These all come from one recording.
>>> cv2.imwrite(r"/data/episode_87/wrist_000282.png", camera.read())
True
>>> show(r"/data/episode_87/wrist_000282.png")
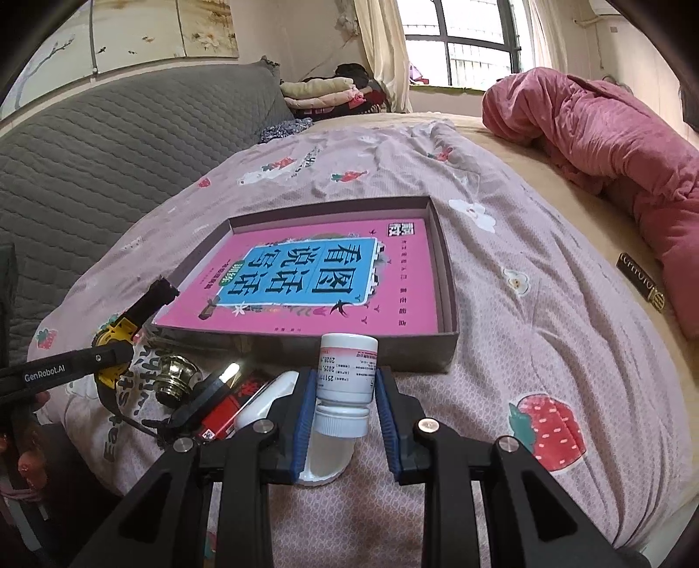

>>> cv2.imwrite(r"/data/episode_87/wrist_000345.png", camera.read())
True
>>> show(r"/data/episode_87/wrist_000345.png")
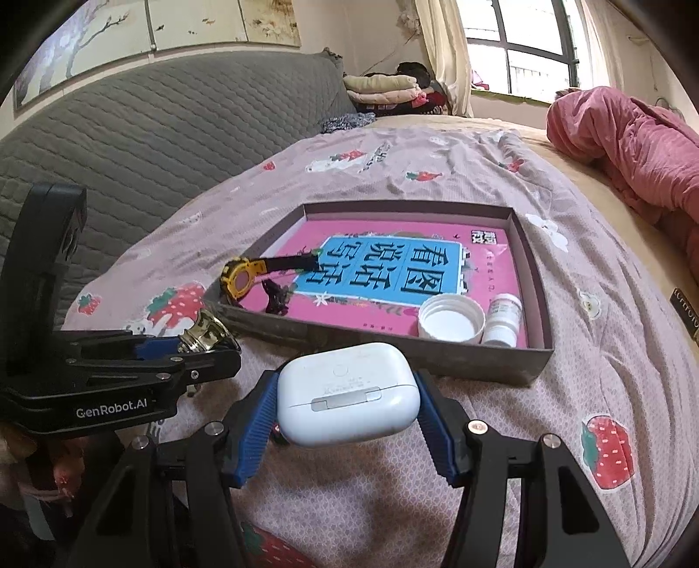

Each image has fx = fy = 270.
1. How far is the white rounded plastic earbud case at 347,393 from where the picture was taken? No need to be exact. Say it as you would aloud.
Ten centimetres.
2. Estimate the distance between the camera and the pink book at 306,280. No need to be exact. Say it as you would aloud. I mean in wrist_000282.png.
Twenty-six centimetres.
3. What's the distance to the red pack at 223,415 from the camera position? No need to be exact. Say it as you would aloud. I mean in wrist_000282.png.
Seventeen centimetres.
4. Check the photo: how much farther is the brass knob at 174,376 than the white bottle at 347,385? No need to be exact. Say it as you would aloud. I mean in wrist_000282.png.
Seven centimetres.
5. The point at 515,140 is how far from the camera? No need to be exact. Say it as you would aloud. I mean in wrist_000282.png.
Sixty-five centimetres.
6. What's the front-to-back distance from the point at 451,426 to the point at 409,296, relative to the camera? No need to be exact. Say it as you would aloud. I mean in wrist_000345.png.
Sixteen centimetres.
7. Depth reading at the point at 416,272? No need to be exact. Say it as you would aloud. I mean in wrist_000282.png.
Twenty-four centimetres.
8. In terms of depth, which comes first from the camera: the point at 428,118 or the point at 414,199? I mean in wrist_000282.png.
The point at 414,199.
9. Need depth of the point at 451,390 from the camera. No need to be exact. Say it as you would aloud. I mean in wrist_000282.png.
Fifteen centimetres.
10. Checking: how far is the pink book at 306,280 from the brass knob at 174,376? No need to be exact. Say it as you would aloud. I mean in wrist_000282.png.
Fifteen centimetres.
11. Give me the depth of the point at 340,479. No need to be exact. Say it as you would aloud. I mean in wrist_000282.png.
Thirteen centimetres.
